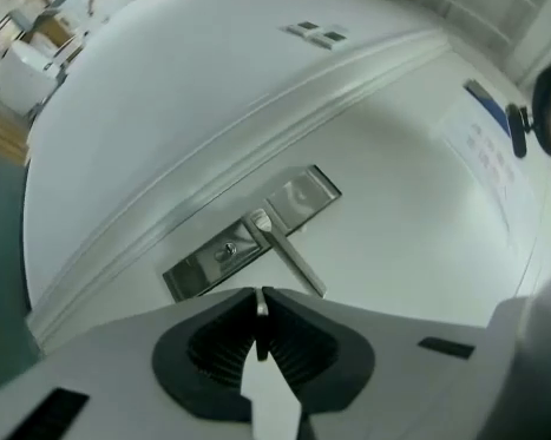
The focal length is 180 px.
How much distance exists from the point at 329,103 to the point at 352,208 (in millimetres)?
217

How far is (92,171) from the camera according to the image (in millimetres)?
345

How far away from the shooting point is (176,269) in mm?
273

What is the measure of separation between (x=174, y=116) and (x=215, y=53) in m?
0.28

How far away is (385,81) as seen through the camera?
32.7cm

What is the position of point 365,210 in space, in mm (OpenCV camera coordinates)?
(146, -14, 279)

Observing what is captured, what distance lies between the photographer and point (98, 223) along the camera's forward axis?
28.7cm

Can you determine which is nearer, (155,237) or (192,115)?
(155,237)

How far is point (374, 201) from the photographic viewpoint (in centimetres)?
28.1

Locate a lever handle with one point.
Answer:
[287, 255]

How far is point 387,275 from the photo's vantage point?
0.26m

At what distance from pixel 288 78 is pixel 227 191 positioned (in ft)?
1.01

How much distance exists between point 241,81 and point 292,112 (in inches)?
7.02

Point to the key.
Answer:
(262, 304)

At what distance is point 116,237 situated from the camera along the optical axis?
280 millimetres

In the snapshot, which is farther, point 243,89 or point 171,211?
point 243,89

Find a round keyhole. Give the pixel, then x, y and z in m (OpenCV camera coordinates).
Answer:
(228, 250), at (-0.074, 0.049, 0.274)

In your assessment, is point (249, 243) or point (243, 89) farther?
point (243, 89)

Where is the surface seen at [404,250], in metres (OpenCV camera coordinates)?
(0.208, 0.052, 0.262)

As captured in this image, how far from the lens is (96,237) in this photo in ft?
0.91
